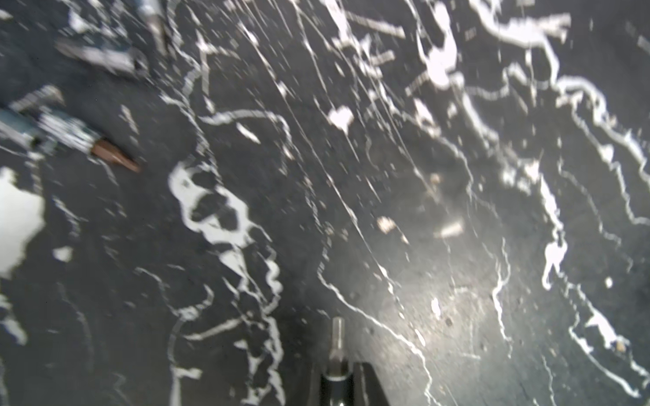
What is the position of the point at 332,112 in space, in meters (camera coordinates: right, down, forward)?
(0.004, -0.039, 0.139)

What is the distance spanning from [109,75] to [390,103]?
0.127 meters

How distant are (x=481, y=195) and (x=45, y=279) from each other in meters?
0.193

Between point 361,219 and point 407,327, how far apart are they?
0.050m

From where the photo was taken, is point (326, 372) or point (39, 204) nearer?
point (326, 372)

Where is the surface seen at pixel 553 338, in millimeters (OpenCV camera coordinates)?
(106, 59, 130)

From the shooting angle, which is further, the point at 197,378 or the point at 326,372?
the point at 197,378

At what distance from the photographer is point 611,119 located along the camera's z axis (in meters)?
0.142

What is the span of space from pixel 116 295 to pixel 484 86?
0.189 meters

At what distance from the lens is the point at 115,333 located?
12.5 centimetres

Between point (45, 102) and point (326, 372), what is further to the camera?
point (45, 102)

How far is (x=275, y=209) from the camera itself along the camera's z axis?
133mm

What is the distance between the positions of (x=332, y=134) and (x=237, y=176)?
46mm

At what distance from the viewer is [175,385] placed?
0.406 feet

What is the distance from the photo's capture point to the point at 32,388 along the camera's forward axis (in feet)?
0.401

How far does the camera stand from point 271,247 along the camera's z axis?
5.16 inches

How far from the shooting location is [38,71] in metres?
0.138

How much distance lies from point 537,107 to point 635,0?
8.1cm

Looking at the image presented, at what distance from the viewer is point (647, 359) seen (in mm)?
130

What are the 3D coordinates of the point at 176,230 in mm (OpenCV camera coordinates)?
(-64, 11, 131)

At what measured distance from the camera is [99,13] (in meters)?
0.141
